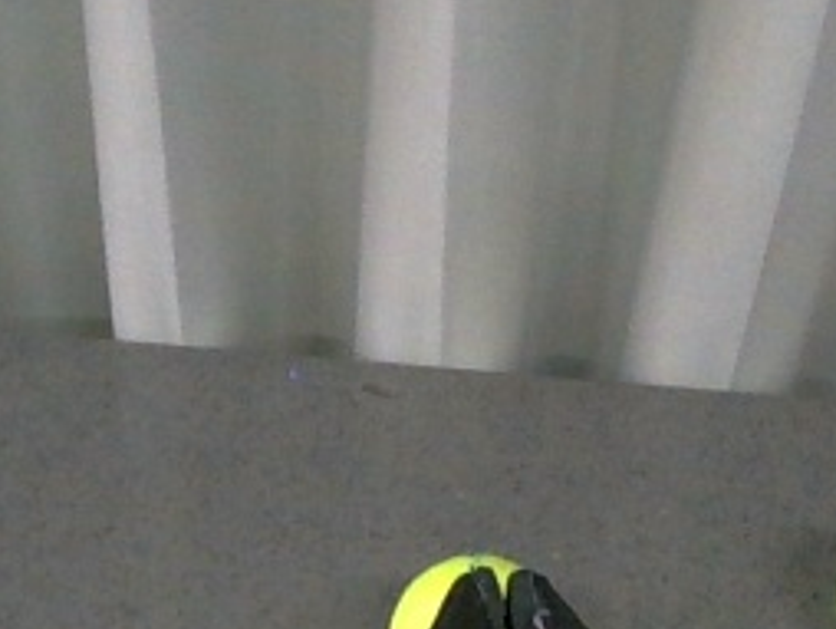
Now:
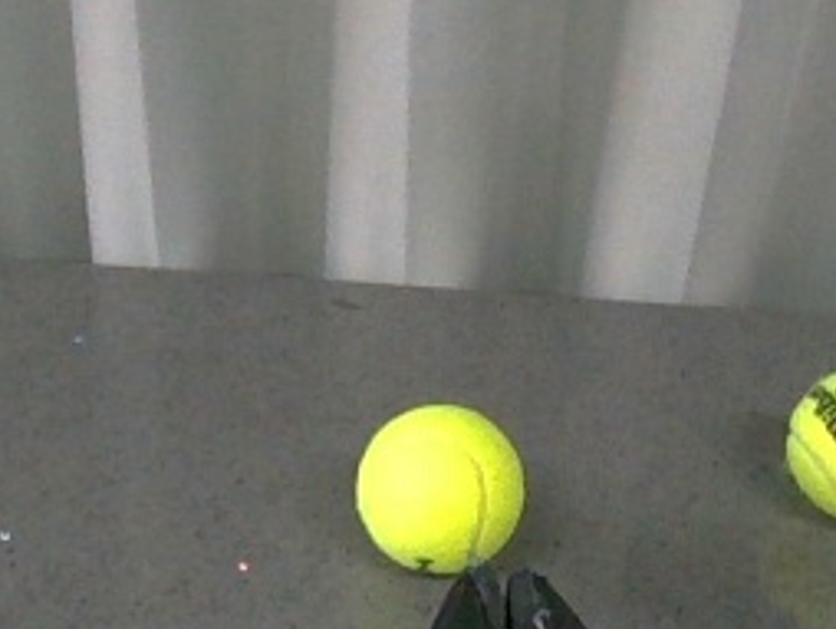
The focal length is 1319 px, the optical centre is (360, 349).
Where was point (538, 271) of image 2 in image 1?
[578, 352]
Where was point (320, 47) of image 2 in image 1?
[354, 128]
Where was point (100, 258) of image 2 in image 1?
[121, 334]
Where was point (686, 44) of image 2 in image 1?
[743, 135]
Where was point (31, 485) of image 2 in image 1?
[49, 616]
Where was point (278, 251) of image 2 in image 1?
[307, 327]
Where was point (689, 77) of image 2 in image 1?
[745, 169]
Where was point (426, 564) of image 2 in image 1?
out of view
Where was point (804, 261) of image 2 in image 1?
out of view
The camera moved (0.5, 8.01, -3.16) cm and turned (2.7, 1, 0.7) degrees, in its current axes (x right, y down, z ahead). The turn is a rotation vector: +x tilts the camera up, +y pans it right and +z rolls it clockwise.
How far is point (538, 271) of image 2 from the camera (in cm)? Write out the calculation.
In image 1: (578, 352)
Lens distortion: small
Corrected for the turn = (578, 352) rotated by (-2.7, -1, -0.7) degrees = (555, 412)
Disparity in y = 412 − 271 = 141 px
Pixels from centre = 412 − 349 = 63 px
Depth = (focal length × move down − pixels from centre × move ahead) / disparity = (1319 × 8.01 − 63 × (-3.16)) / 141 = (10565.19 − (-199.08)) / 141 = 10764.27 / 141 = 76.3 cm
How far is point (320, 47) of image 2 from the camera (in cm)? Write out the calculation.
In image 1: (354, 128)
Lens distortion: small
Corrected for the turn = (354, 128) rotated by (-2.7, -1, -0.7) degrees = (329, 192)
Disparity in y = 192 − 47 = 145 px
Pixels from centre = 192 − 349 = -157 px
Depth = (focal length × move down − pixels from centre × move ahead) / disparity = (1319 × 8.01 − (-157) × (-3.16)) / 145 = (10565.19 − 496.12) / 145 = 10069.07 / 145 = 69.4 cm
